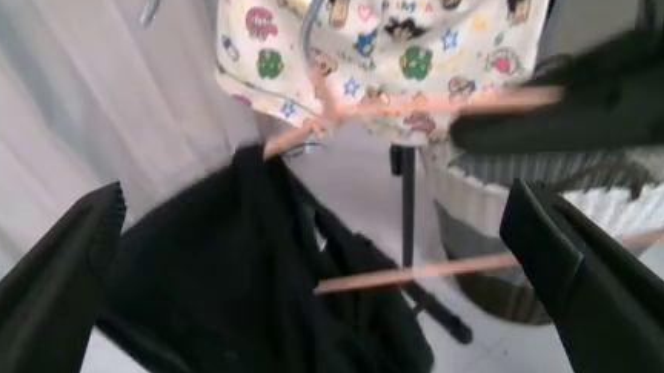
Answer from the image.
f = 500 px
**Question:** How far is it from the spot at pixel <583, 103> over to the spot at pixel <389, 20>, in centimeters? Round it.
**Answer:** Approx. 59 cm.

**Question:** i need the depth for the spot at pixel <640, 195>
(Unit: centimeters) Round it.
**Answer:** Approx. 92 cm.

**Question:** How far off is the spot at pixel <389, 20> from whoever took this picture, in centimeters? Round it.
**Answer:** Approx. 72 cm.

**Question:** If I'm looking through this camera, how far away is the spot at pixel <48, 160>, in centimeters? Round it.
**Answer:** Approx. 122 cm.

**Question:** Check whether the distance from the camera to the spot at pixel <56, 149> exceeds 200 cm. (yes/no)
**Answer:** No.

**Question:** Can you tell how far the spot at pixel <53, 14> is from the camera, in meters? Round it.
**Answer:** Approx. 1.02 m.

